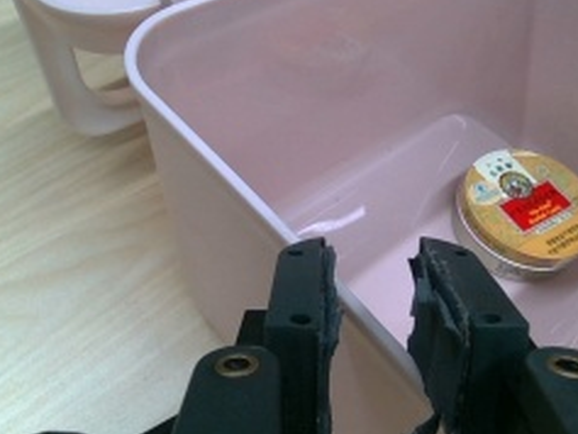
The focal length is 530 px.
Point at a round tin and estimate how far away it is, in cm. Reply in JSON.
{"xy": [528, 220], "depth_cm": 25.4}
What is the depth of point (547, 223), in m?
0.25
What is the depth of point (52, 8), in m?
0.18
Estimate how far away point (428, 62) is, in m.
0.27
